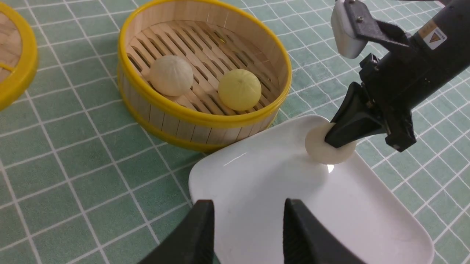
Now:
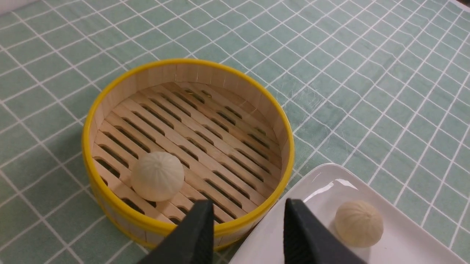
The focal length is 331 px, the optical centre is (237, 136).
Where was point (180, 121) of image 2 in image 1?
[201, 50]
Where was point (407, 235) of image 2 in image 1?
[373, 191]
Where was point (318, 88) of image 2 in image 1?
[330, 66]
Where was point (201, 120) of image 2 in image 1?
[219, 54]
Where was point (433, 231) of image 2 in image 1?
[399, 199]
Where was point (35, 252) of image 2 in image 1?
[60, 106]
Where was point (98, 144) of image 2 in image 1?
[131, 45]
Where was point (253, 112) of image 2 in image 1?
[265, 61]
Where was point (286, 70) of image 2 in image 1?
[305, 45]
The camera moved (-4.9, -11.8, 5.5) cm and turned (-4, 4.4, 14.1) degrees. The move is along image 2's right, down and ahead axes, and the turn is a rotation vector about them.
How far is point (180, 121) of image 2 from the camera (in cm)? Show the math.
In image 1: (201, 50)
Lens distortion: small
Without the rotation = (201, 50) rotated by (4, -4.4, -14.1) degrees = (151, 39)
Shift in y = 39 - 121 = -82 px
Pixels from centre = 39 - 136 = -97 px
Depth = (focal length × move down - pixels from centre × move ahead) / shift = (331 × (-11.8) - (-97) × 5.5) / (-82) = (-3905.8 - (-533.5)) / (-82) = -3372.3 / (-82) = 41.1 cm
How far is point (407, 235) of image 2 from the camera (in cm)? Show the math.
In image 1: (373, 191)
Lens distortion: small
Without the rotation = (373, 191) rotated by (4, -4.4, -14.1) degrees = (350, 136)
Shift in y = 136 - 235 = -99 px
Pixels from centre = 136 - 136 = 0 px
Depth = (focal length × move down - pixels from centre × move ahead) / shift = (331 × (-11.8) - 0 × 5.5) / (-99) = (-3905.8 - 0) / (-99) = -3905.8 / (-99) = 39.5 cm
